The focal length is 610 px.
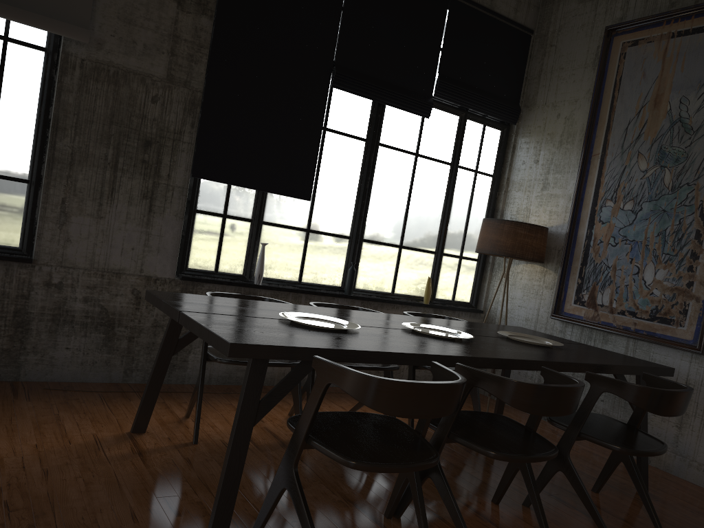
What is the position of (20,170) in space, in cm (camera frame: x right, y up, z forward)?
(-261, 89, 480)

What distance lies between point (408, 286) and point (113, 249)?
128 inches

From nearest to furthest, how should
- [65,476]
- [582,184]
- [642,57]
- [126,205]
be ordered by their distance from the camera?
[65,476], [126,205], [642,57], [582,184]

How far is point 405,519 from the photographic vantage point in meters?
3.58

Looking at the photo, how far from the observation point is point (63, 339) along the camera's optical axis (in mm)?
5046

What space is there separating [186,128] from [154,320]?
171cm

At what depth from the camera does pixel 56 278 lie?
16.2 ft

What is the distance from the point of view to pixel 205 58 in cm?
532

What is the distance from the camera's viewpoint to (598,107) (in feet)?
20.9

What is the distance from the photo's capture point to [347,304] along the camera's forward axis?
646cm

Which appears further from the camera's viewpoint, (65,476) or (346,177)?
(346,177)

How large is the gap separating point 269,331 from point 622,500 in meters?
3.06

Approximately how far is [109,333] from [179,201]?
1288 millimetres

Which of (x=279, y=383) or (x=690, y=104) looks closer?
(x=279, y=383)

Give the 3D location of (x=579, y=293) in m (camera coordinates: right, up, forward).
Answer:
(2.37, -0.10, 6.33)

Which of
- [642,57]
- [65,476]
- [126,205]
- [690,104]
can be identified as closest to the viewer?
[65,476]

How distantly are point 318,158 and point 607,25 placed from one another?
134 inches

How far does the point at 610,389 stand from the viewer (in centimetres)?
378

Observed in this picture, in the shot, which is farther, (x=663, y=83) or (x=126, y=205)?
(x=663, y=83)

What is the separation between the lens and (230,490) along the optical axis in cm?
292

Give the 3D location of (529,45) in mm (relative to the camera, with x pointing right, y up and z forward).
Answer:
(2122, 2853, 7306)

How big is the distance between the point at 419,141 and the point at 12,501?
17.0ft

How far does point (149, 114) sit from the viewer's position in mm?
5144
